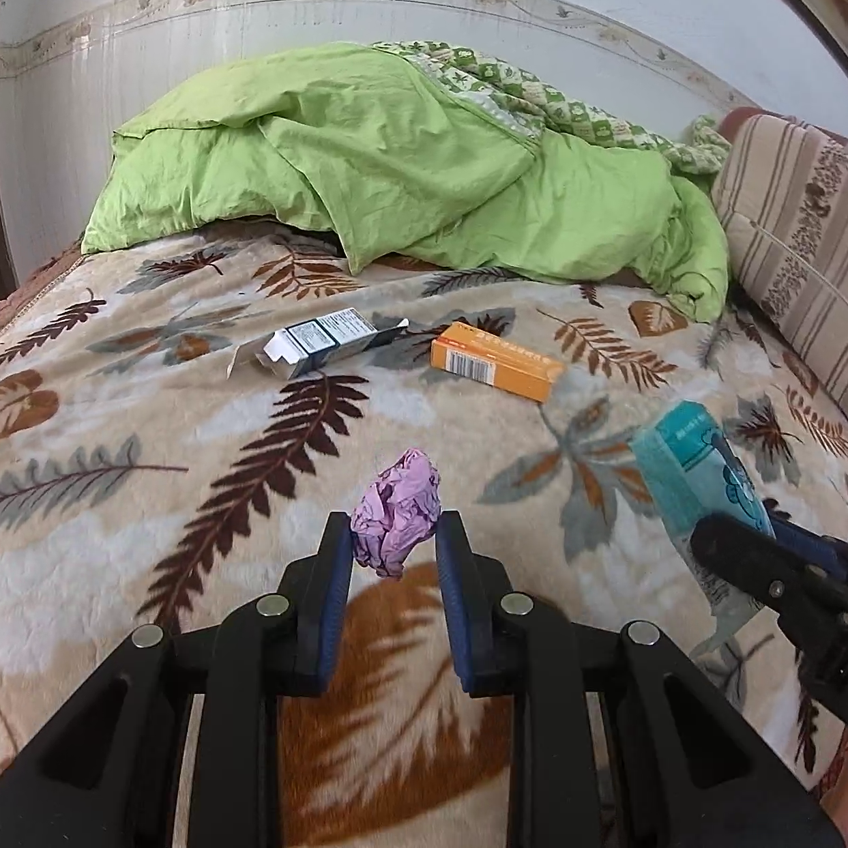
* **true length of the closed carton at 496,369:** 10.3 cm
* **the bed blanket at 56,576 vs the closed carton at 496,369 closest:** the bed blanket
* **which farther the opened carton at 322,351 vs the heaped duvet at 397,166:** the heaped duvet
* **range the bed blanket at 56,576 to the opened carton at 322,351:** 23.2 cm
